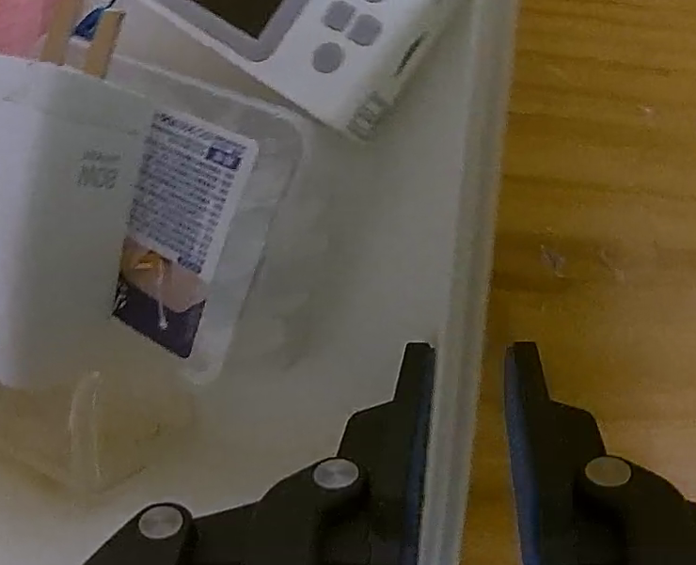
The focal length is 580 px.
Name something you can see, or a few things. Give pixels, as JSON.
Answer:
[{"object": "white charger block", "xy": [13, 206]}]

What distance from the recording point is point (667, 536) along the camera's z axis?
0.064m

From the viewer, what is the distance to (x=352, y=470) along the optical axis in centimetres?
8.7

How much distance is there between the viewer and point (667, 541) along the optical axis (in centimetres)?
6.3

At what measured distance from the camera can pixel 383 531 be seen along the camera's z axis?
0.083 metres
